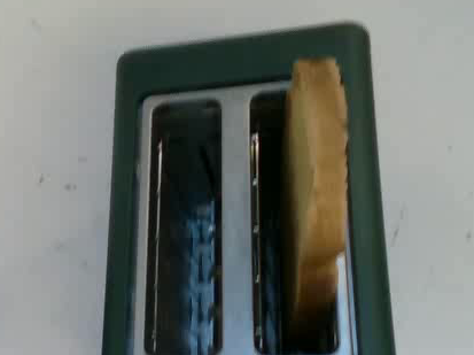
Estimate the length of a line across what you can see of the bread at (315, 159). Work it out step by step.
Physical span ~ 12.1 cm
Endpoints: (315, 60), (315, 333)
Apparent span = 333 - 60 = 273 px
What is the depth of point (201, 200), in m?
0.39
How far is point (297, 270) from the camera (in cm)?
28.2
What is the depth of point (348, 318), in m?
0.29
